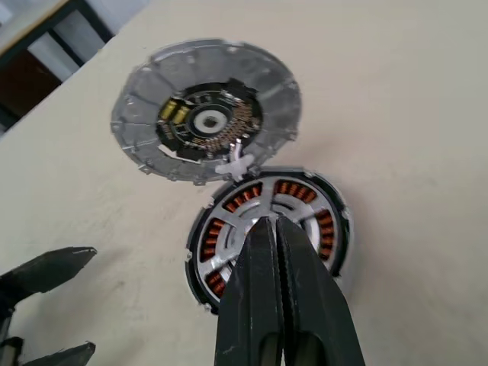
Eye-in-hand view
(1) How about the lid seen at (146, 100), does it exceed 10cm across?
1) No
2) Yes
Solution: 1
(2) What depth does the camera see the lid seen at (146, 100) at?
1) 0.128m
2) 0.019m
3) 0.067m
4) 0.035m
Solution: 1
